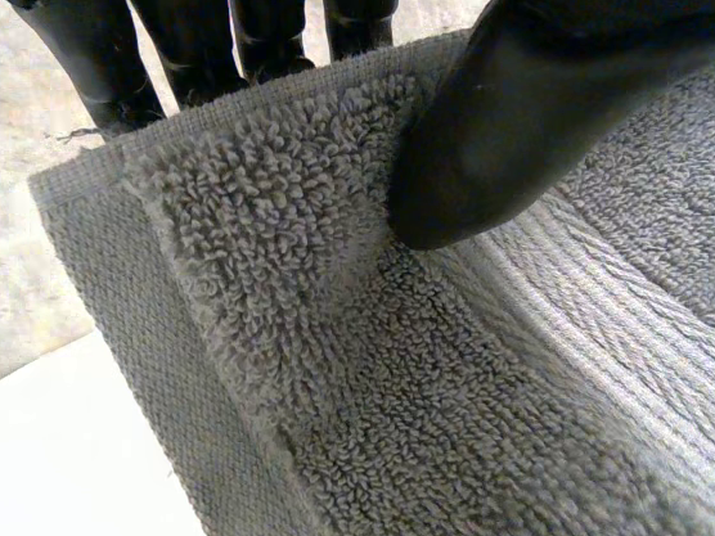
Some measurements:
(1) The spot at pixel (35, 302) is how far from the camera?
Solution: 55.6 centimeters
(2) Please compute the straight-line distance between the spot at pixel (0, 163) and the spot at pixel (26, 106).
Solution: 6.8 centimeters
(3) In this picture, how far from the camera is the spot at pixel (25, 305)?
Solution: 55.3 centimeters
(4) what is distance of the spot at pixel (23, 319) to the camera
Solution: 55.6 centimeters
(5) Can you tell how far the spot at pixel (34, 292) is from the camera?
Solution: 55.4 centimeters
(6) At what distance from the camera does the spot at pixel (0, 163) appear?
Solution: 51.8 centimeters
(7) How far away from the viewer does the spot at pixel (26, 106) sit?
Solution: 51.6 centimeters
